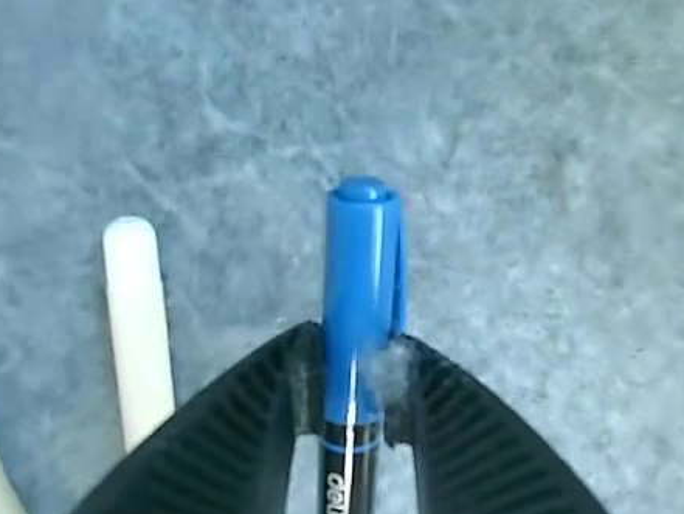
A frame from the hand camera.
nearer the camera? the blue capped felt-tip pen at pixel (360, 250) or the point at (439, 59)
Answer:
The blue capped felt-tip pen at pixel (360, 250).
Give me the depth of the point at (633, 356).
Answer:
18.1 centimeters.
Say whether the point at (131, 55) is located less than 30 centimeters from the camera that shot this.
Answer:
Yes.
What's the distance between the point at (573, 160) and the blue capped felt-tip pen at pixel (360, 250)?
Answer:
7.7 centimeters.
